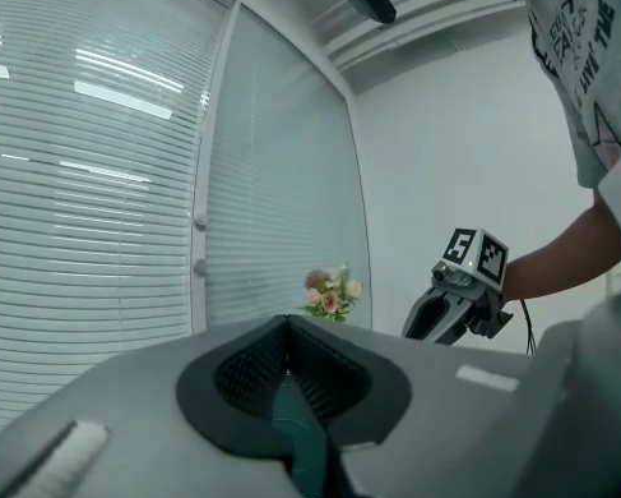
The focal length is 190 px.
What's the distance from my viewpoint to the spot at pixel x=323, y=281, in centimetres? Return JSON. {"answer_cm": 46.7}
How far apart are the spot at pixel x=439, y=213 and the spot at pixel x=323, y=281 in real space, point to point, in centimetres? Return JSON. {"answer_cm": 112.8}
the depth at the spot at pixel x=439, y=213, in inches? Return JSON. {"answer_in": 45.9}
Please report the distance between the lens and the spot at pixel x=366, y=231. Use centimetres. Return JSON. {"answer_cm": 132.5}
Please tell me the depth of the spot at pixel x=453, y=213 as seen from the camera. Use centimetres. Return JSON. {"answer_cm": 111.5}
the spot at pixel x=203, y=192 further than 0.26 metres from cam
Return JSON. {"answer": true}
